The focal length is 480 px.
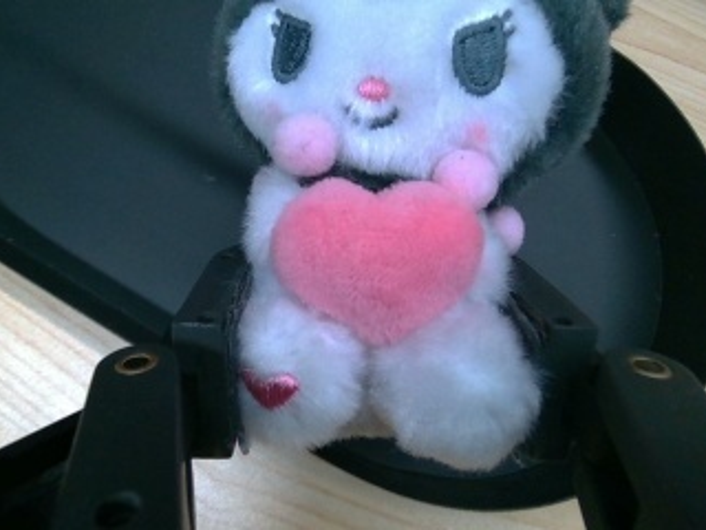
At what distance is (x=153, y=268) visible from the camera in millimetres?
165

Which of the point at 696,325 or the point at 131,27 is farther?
the point at 131,27

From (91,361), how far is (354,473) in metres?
0.10

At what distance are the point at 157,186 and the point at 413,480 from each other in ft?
0.44

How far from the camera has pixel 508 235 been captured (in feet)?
0.28

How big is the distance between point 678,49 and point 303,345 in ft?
0.69

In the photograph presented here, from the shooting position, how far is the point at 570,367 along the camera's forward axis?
0.250ft

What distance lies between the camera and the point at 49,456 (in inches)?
2.50

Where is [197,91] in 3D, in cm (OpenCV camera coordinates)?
(-5.8, -6.5, 17.6)

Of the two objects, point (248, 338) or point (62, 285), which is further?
point (62, 285)

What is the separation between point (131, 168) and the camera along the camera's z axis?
170mm

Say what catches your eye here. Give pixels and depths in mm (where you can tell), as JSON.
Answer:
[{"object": "small white plush toy", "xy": [387, 208]}, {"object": "tray", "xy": [23, 133], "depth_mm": 171}]

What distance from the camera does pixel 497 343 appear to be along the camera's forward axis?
0.07 metres

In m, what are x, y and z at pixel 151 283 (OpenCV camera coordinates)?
(-0.071, 0.007, 0.164)

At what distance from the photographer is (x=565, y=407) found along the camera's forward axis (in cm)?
7.8

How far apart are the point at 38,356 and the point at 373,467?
0.12 m

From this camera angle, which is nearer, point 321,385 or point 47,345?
point 321,385

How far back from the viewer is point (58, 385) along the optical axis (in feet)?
0.52
